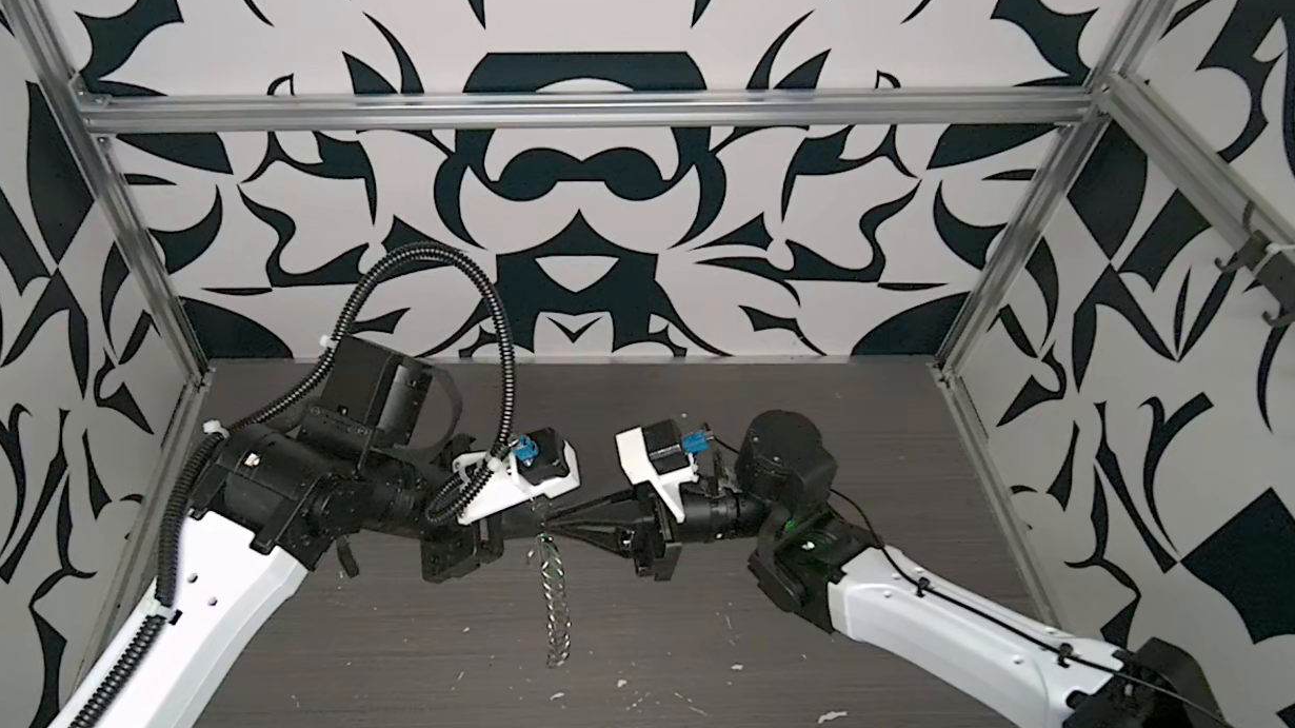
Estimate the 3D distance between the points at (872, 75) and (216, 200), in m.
0.834
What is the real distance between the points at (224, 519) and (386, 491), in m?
0.120
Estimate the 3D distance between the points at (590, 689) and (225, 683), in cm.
53.0
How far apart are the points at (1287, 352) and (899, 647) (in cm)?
51.1
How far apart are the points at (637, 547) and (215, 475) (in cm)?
34.0
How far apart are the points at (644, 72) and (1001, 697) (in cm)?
75.6
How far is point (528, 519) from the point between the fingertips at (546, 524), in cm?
3.3
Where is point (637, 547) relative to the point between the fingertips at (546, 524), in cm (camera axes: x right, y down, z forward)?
7.5, 1.9, -0.5
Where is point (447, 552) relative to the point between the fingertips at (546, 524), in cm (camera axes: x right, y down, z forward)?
-7.4, 1.3, -7.7
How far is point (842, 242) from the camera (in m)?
1.116
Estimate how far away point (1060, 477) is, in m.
1.026
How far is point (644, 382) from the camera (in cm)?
126.5
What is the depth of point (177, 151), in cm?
101.1
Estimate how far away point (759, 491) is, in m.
0.622
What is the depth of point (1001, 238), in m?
1.106
